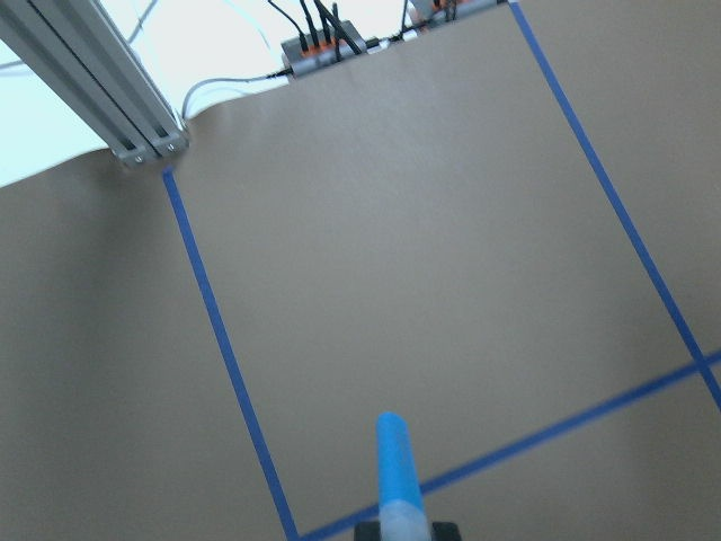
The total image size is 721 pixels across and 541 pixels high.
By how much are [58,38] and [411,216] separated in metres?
0.315

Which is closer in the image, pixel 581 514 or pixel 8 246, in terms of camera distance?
pixel 581 514

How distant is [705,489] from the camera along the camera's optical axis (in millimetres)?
447

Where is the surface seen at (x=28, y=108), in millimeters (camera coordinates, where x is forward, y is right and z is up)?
(645, -413, 199)

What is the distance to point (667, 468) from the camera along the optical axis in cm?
45.1

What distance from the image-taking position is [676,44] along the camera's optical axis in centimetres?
54.6

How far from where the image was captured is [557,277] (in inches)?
19.31

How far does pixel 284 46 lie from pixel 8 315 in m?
0.423

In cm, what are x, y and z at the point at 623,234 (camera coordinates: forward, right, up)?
(50.0, 25.3, 3.3)

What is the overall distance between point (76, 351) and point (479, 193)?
16.00 inches

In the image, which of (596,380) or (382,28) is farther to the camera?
(382,28)

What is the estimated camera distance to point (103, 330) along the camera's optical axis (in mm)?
479

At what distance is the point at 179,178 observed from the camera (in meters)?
0.511

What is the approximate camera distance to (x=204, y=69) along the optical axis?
2.153 feet

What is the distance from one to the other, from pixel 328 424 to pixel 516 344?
0.607 feet

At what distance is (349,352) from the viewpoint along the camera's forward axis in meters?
0.473

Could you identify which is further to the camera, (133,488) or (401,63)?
(401,63)

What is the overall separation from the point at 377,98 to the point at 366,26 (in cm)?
19.6

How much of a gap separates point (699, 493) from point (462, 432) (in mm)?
209

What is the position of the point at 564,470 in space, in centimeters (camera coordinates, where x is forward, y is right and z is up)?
(45.1, 17.8, -17.5)

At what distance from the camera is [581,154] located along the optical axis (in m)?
0.518

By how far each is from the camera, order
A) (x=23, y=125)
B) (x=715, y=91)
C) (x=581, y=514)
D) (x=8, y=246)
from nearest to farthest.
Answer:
(x=581, y=514) < (x=8, y=246) < (x=715, y=91) < (x=23, y=125)

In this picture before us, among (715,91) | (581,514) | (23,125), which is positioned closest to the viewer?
(581,514)
